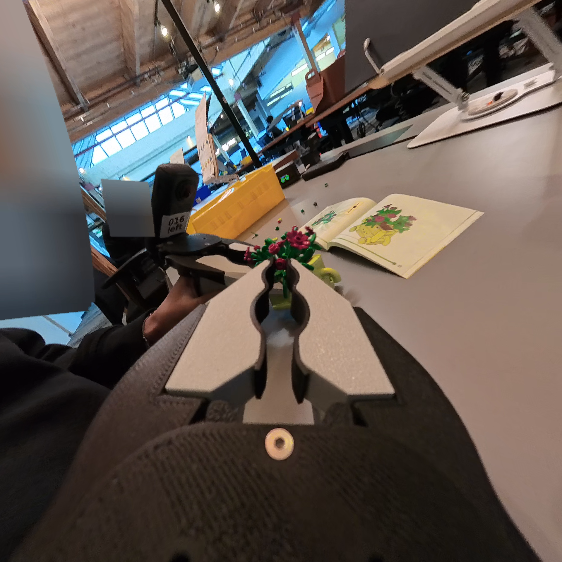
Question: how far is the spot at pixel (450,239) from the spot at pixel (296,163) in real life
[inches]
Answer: 43.7 inches

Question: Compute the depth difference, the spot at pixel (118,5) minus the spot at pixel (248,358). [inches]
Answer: 132.5 inches

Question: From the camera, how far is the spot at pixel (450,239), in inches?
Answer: 8.6 inches

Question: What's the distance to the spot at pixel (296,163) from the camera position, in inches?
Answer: 46.5 inches

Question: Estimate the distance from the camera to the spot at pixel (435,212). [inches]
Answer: 9.9 inches

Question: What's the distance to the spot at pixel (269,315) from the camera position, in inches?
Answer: 11.2 inches

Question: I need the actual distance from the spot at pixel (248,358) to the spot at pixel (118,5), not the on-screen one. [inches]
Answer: 227.1 inches

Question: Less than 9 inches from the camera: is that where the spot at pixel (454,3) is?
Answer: nope

